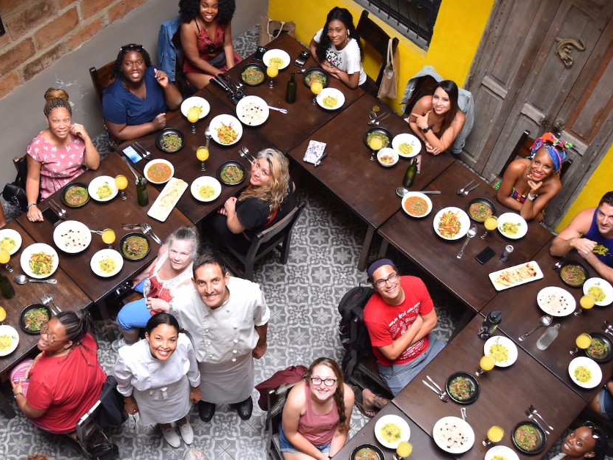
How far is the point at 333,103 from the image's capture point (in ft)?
18.9

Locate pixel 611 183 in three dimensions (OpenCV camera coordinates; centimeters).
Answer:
(256, -39, 537)

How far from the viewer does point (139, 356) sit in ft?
12.2

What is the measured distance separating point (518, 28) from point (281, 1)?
288cm

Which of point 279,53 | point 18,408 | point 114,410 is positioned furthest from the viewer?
point 279,53

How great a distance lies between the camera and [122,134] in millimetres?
5554

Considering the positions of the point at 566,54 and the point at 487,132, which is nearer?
the point at 566,54

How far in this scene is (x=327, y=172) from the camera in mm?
5318

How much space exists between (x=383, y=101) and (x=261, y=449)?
146 inches

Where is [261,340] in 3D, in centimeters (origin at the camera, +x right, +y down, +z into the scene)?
(-32, 79, 445)

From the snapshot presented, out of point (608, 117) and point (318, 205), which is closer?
point (608, 117)

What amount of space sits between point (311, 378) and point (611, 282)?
2.59 meters

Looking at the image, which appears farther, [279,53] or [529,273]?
[279,53]

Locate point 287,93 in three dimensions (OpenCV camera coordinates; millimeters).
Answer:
(-180, -1247, 5697)

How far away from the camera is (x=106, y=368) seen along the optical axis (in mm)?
5058

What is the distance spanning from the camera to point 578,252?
497cm

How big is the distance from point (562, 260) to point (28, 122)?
4.76 meters

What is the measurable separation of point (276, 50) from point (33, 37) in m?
2.21

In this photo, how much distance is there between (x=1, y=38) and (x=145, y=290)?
8.07 feet

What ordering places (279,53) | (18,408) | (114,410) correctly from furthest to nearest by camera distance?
(279,53), (18,408), (114,410)

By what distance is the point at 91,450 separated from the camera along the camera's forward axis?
14.4ft

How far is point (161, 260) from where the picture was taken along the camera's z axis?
4.38m

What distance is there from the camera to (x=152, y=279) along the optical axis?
4399 millimetres
